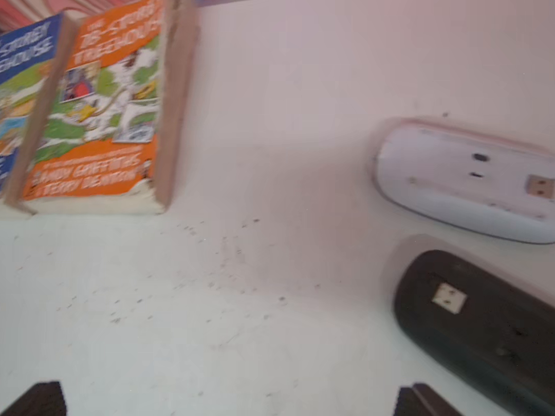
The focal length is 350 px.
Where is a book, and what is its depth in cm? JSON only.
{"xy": [107, 147], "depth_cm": 28.3}
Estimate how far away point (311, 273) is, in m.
0.23
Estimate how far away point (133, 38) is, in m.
0.32
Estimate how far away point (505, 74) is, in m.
0.25
